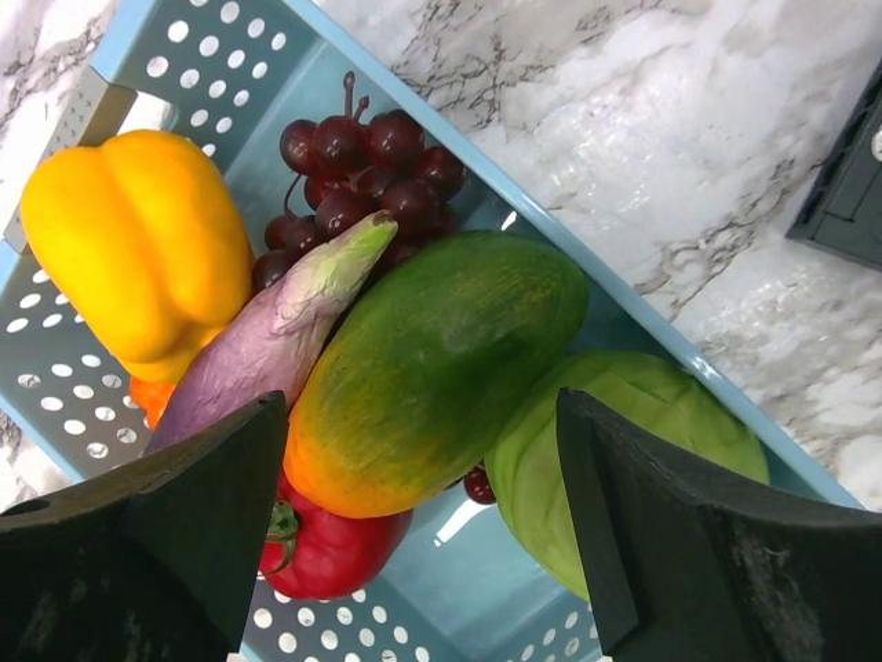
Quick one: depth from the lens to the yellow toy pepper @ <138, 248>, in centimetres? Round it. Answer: 17
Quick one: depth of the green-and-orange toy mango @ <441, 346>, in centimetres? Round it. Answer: 14
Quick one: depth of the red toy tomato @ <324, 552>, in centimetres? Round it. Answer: 22
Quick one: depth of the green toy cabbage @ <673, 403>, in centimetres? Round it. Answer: 16
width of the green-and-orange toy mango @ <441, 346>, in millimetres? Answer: 57
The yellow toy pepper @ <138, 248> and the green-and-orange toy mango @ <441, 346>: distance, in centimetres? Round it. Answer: 11
